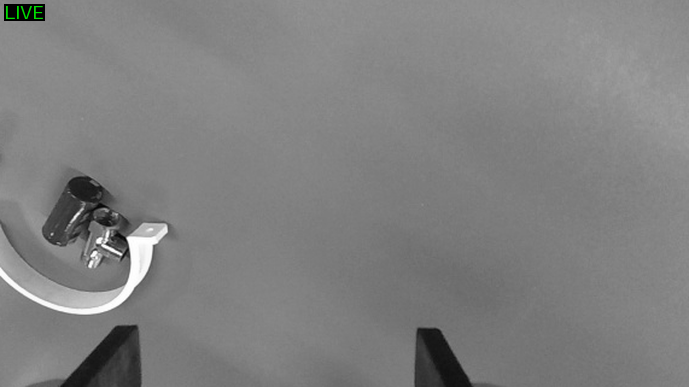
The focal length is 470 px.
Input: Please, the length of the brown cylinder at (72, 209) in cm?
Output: 6.6
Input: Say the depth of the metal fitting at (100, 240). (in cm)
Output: 40.3
